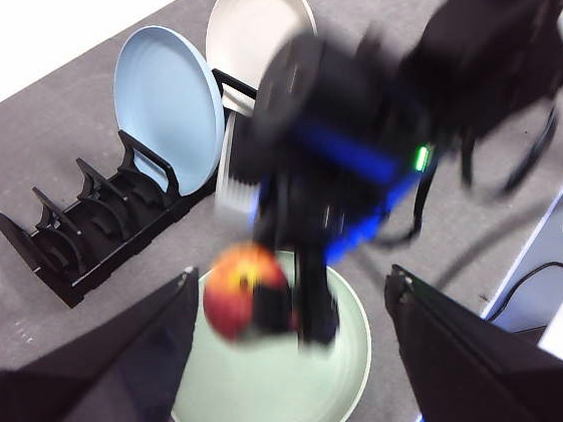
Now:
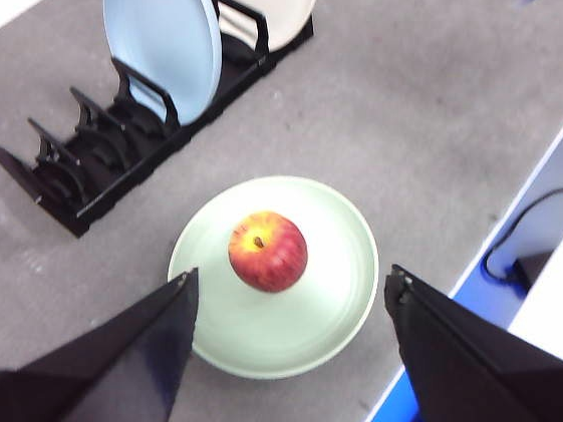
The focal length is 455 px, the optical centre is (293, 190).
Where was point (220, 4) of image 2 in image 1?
[224, 84]
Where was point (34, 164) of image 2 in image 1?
[34, 231]
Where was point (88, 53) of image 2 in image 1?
[95, 124]
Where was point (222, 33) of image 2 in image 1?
[225, 108]
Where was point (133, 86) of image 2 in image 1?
[137, 158]
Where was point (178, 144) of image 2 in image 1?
[177, 215]
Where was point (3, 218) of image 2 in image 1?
out of view
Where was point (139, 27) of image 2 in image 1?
[147, 104]
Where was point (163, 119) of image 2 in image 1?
[164, 190]
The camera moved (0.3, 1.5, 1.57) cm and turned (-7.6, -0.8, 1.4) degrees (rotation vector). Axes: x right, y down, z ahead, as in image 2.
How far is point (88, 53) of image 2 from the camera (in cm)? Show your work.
Same point in image 1: (95, 124)
Lens distortion: small
Corrected for the turn = (95, 124) rotated by (7.6, 0.8, -1.4) degrees = (95, 66)
Parallax in y = 66 - 53 = 13 px
Pixels from centre = 66 - 190 = -124 px
Depth = (focal length * move down - pixels from centre * move ahead) / parallax = (455 * 1.5 - (-124) * 1.57) / 13 = (682.5 - (-194.68)) / 13 = 877.18 / 13 = 67.5 cm
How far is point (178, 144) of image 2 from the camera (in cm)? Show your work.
Same point in image 1: (177, 215)
Lens distortion: small
Corrected for the turn = (177, 215) rotated by (7.6, 0.8, -1.4) degrees = (184, 157)
Parallax in y = 157 - 144 = 13 px
Pixels from centre = 157 - 190 = -33 px
Depth = (focal length * move down - pixels from centre * move ahead) / parallax = (455 * 1.5 - (-33) * 1.57) / 13 = (682.5 - (-51.81)) / 13 = 734.31 / 13 = 56.5 cm
